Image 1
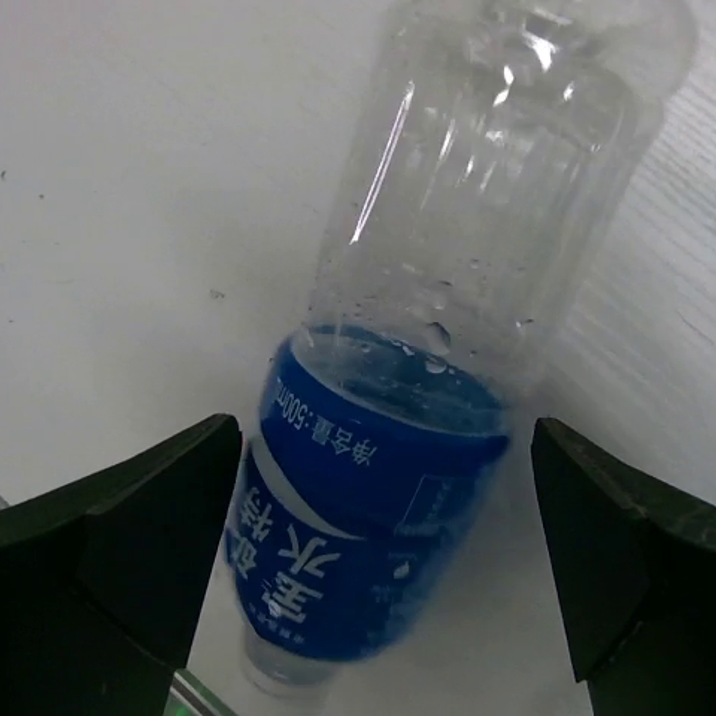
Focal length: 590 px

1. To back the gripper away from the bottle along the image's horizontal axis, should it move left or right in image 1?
left
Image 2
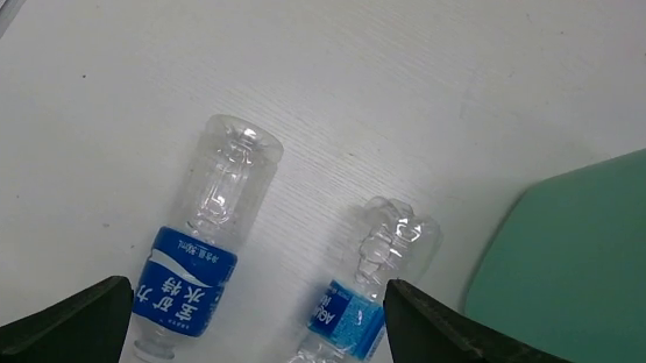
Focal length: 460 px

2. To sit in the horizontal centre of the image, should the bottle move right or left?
right
